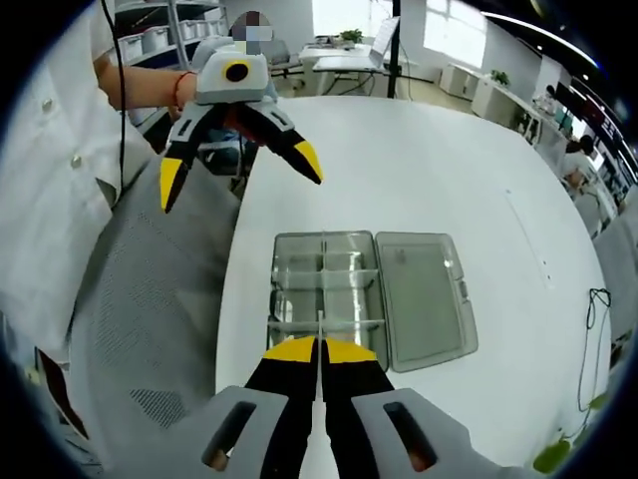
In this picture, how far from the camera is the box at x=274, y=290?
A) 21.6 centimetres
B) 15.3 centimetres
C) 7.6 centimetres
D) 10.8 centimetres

A

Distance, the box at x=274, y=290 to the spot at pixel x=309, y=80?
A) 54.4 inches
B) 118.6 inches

B

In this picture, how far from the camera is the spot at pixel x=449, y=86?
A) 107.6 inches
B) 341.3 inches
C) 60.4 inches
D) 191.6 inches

A

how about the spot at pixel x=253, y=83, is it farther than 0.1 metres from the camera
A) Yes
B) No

A

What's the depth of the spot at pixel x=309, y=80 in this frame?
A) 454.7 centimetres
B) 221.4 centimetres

B

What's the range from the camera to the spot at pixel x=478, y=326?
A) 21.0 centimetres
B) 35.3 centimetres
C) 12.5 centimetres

A

